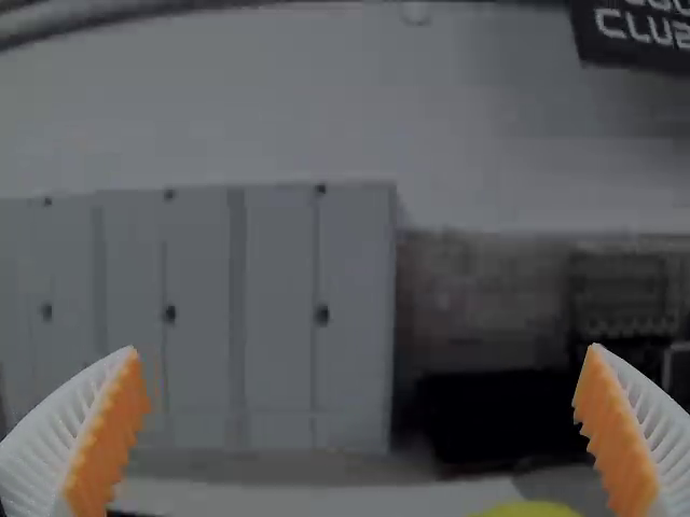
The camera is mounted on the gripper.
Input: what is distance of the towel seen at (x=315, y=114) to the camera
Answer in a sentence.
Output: I can't tell, because I don't see any towel.
